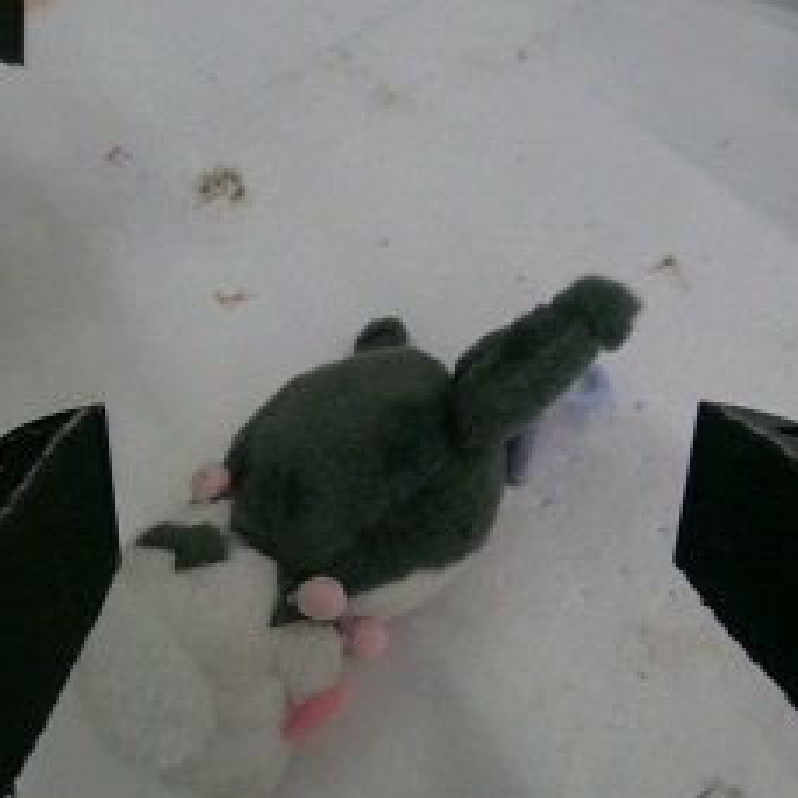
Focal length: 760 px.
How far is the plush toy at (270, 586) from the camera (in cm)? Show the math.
Real size ≈ 10.8 cm
Edges: (124, 755), (486, 337)
Apparent size = √((486 - 124)² + (755 - 337)²) = 553 px
Distance from the camera = focal length × real size / apparent size = 760 × 10.8 / 553 = 14.8 cm
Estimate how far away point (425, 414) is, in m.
0.151
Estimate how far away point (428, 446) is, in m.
0.149
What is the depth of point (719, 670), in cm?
16.8
